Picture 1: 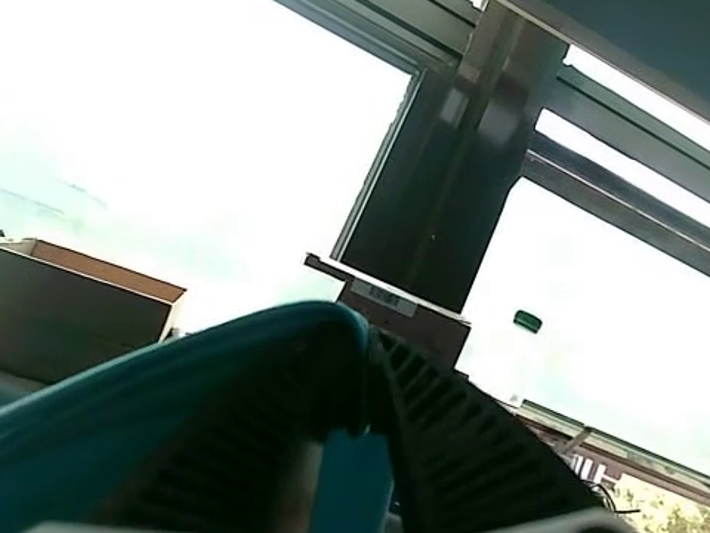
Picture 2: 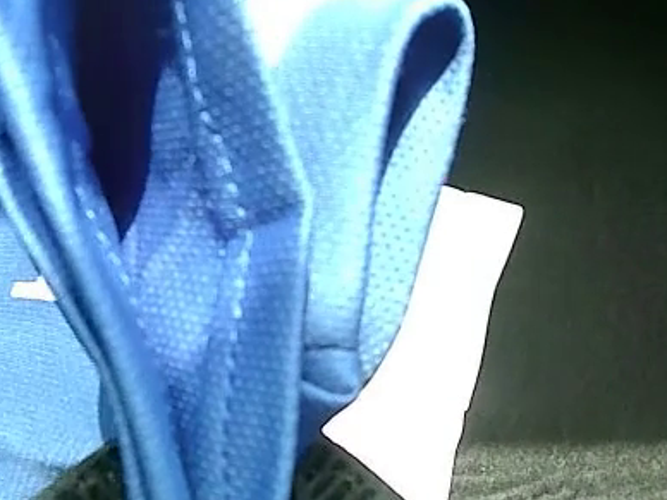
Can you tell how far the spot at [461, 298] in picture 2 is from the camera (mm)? Approx. 251 millimetres
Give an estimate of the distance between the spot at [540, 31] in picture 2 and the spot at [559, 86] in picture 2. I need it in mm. Approx. 29 millimetres
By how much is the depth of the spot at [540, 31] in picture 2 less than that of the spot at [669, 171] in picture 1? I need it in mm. 620 millimetres
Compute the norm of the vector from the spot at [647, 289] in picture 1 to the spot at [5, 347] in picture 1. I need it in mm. Approx. 922 millimetres
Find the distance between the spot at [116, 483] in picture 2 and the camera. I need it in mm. Approx. 105 millimetres
